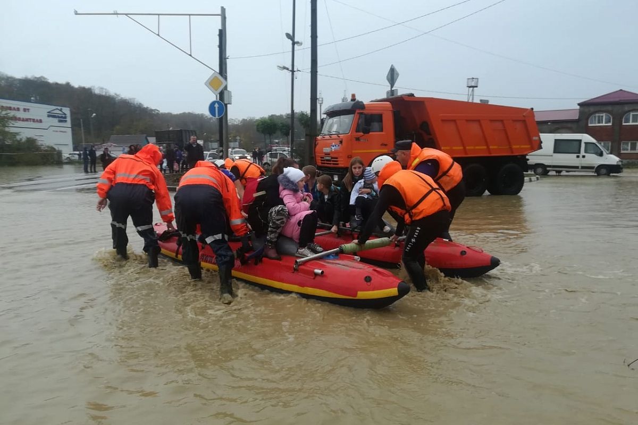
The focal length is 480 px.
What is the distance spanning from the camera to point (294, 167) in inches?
235

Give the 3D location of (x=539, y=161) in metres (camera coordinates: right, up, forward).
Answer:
(12.04, 2.77, 26.09)

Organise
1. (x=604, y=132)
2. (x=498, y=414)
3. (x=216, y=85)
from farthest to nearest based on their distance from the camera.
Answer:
(x=604, y=132) > (x=216, y=85) > (x=498, y=414)

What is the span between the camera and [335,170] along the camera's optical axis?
13875 millimetres

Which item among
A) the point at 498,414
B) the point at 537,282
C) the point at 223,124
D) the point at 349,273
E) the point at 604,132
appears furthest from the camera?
the point at 604,132

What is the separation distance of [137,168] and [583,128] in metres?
44.2

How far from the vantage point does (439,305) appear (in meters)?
5.10

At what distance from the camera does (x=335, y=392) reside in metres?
3.37

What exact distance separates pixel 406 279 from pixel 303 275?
143 cm

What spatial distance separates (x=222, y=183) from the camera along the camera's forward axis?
216 inches

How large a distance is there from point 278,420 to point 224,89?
1241 centimetres

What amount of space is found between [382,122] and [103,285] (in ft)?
32.0

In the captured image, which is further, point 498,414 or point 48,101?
point 48,101

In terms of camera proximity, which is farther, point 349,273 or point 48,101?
point 48,101

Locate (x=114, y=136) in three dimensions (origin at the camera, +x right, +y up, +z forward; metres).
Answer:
(-22.31, 8.33, 52.12)

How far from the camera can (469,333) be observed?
4.33 metres

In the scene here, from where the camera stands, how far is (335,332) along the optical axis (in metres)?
4.41

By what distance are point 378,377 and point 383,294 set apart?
1.21 meters

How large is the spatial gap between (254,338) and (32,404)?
68.5 inches

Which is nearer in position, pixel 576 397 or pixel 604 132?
pixel 576 397

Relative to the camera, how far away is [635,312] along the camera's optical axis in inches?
186

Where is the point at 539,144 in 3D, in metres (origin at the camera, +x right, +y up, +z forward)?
(7.63, 2.35, 16.53)

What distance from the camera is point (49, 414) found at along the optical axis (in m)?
3.16
